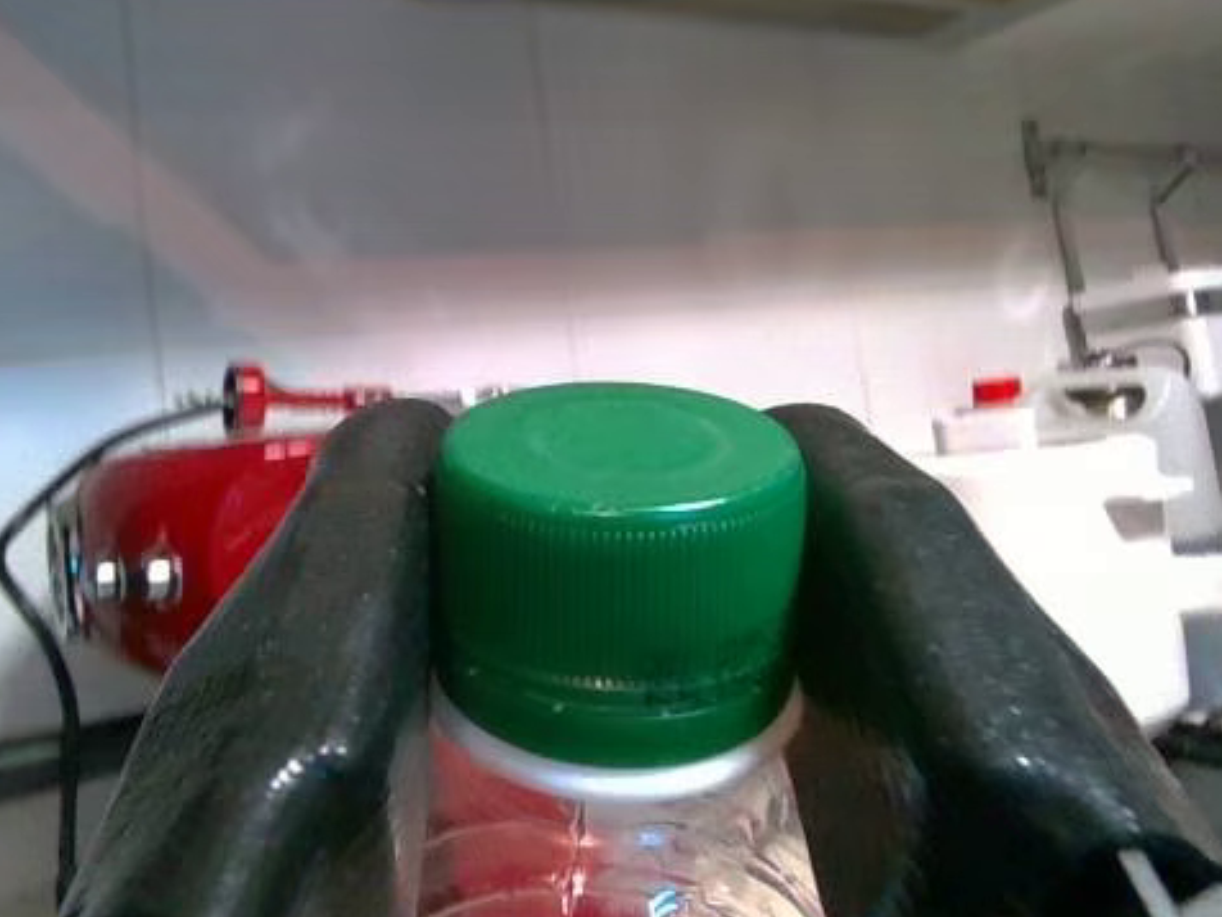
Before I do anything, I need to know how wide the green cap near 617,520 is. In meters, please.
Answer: 0.025 meters.
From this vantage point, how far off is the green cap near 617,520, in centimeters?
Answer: 6.5 centimeters.
